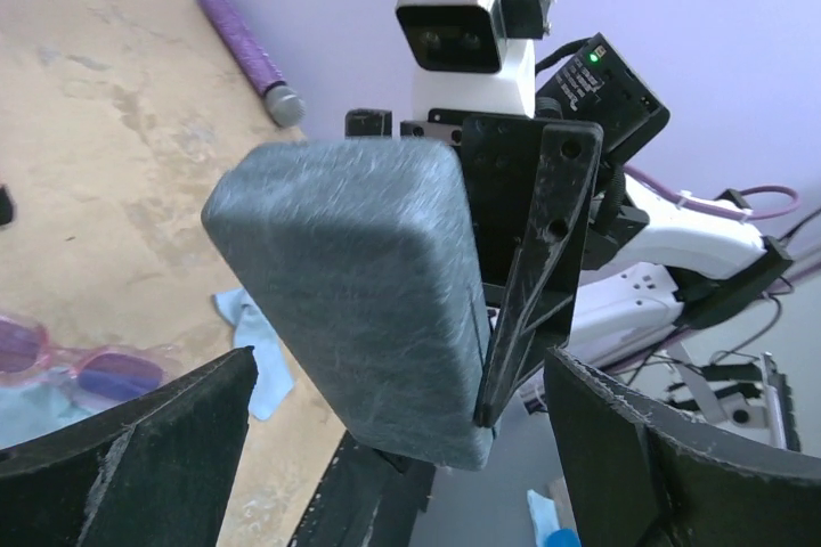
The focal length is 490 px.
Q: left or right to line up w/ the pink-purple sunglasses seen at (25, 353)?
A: The pink-purple sunglasses seen at (25, 353) is positioned to the gripper's left.
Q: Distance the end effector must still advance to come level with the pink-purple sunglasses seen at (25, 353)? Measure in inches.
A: Measured along the approach axis, the fingertips are short of the pink-purple sunglasses seen at (25, 353) by 3.1 inches.
